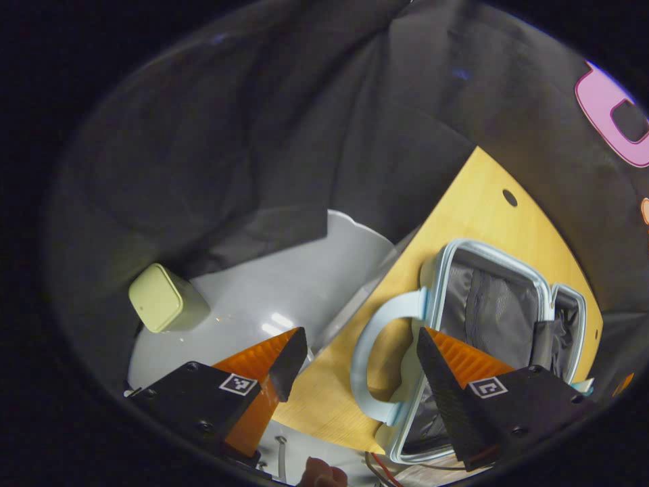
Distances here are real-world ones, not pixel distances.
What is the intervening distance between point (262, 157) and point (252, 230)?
32.4 centimetres

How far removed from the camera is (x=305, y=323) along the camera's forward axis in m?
0.873

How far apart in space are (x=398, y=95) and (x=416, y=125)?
0.116 meters

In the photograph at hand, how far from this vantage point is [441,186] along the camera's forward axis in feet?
2.014

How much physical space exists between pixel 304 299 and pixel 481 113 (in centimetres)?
99.1

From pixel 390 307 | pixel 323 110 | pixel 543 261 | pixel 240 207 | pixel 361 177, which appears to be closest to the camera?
pixel 390 307

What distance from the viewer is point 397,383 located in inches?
6.44

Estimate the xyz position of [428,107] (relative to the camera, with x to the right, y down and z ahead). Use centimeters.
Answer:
(25.0, -41.7, 41.5)

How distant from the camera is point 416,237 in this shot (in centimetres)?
25.5

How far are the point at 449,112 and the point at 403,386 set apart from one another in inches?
25.29

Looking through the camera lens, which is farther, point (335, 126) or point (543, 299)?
point (335, 126)

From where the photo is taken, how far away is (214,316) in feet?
2.695

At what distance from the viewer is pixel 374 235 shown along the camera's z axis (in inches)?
43.15

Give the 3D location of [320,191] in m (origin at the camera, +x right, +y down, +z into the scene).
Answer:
(-0.018, -0.216, 0.771)

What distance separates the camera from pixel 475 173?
362 mm

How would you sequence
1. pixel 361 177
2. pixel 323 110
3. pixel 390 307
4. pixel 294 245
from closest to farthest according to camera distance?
pixel 390 307 < pixel 323 110 < pixel 361 177 < pixel 294 245

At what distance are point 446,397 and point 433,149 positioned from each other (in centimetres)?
65.6

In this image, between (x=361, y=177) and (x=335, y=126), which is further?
(x=361, y=177)

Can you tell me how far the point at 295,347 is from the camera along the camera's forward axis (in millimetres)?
124

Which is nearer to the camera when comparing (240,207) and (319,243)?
(240,207)

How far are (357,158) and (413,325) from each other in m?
0.683

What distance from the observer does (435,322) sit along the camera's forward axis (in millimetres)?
144

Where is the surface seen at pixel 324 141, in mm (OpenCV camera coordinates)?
(-12, -335, 569)
